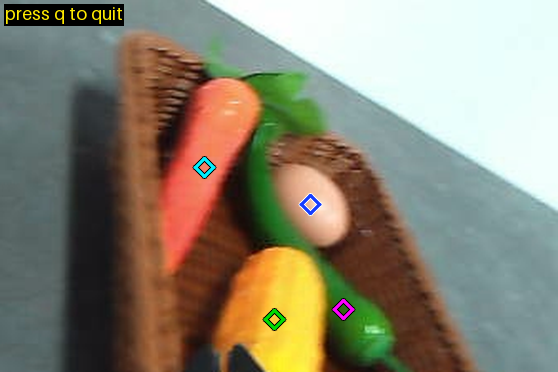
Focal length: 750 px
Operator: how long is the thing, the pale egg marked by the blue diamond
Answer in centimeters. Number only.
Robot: 5.7
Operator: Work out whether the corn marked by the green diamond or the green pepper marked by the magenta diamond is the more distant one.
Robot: green pepper
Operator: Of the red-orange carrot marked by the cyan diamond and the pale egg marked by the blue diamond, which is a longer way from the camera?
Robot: pale egg
